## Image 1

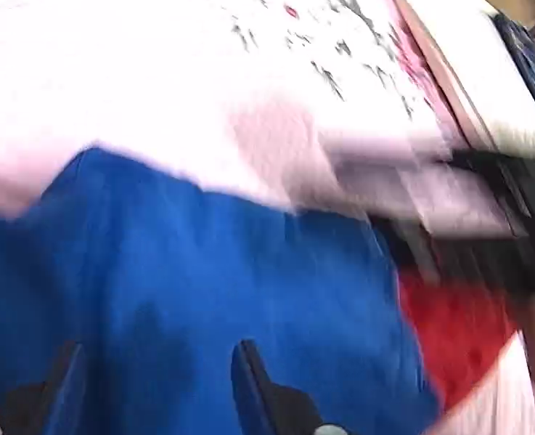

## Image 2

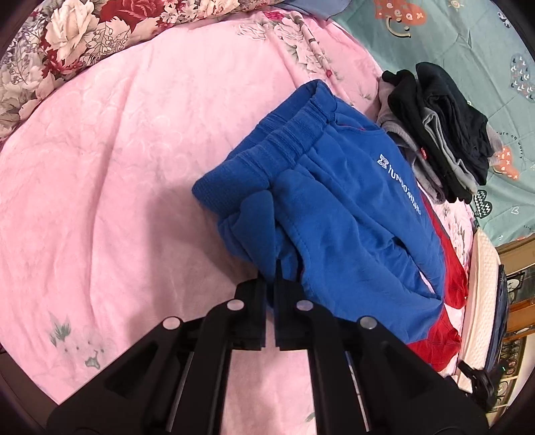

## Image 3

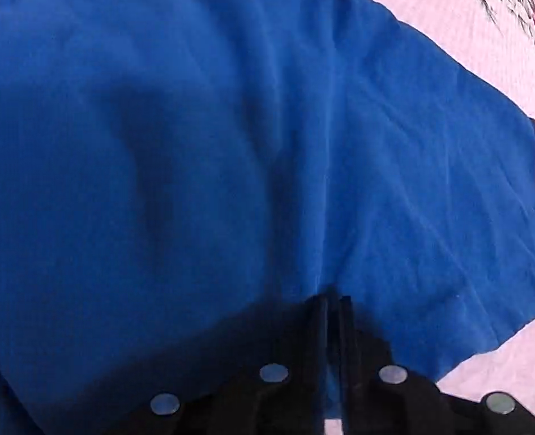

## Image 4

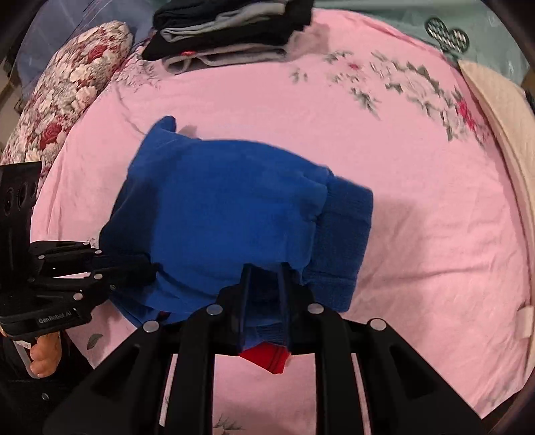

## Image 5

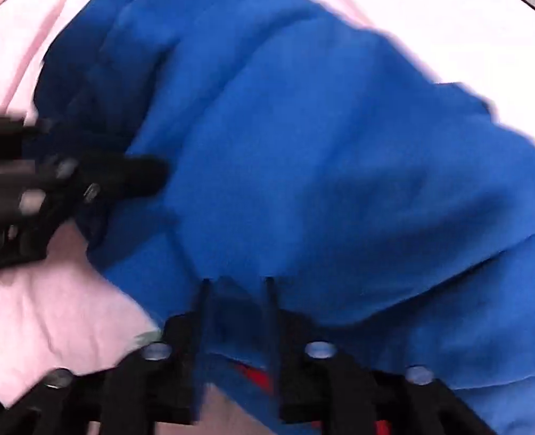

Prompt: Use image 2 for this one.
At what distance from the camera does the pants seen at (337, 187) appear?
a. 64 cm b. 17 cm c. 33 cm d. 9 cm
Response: b

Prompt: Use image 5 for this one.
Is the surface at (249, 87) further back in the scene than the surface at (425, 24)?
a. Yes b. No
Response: b

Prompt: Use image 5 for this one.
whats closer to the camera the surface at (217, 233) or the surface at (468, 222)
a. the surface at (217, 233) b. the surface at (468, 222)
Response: b

